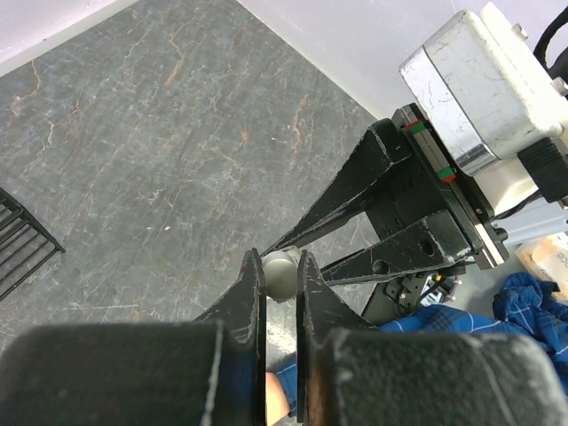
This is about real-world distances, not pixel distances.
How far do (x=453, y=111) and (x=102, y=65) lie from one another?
2.213ft

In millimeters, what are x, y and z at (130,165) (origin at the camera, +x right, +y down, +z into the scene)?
(-258, -79, 564)

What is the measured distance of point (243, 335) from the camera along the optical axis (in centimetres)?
6.8

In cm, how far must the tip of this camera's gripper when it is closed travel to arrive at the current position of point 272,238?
46.2

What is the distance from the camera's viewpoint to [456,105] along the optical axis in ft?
0.32

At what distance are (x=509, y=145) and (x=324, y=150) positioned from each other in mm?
635

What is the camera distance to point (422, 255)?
0.15 metres

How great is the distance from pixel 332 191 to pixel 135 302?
0.42 meters

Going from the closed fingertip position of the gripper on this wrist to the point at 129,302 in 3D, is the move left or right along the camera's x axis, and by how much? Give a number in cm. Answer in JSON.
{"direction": "left", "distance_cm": 22.8}

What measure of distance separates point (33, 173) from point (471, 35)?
0.60 m

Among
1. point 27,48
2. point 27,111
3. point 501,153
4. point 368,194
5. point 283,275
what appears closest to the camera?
point 501,153

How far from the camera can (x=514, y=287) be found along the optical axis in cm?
72.5

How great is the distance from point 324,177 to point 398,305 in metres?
0.28

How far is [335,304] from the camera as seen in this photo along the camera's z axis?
9.0cm

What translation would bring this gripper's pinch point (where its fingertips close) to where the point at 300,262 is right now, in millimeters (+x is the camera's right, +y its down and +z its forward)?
(6, -1, -19)

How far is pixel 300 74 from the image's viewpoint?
76.5 cm

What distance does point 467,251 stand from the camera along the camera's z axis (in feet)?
0.45

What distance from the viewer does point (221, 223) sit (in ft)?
1.92

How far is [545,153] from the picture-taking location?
92 millimetres

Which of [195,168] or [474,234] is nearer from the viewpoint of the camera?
[474,234]

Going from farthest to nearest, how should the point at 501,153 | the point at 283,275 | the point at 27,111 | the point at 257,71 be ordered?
the point at 257,71, the point at 27,111, the point at 283,275, the point at 501,153

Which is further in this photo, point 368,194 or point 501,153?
point 368,194

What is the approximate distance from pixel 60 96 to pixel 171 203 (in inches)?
9.94

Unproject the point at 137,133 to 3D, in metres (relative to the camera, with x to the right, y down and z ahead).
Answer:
(-0.258, -0.137, 0.587)

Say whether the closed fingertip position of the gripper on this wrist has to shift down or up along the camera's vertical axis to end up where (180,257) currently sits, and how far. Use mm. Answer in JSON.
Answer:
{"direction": "down", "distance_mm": 50}

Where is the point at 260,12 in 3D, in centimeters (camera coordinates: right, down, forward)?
(-6.6, -46.0, 78.8)

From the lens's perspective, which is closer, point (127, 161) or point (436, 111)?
point (436, 111)
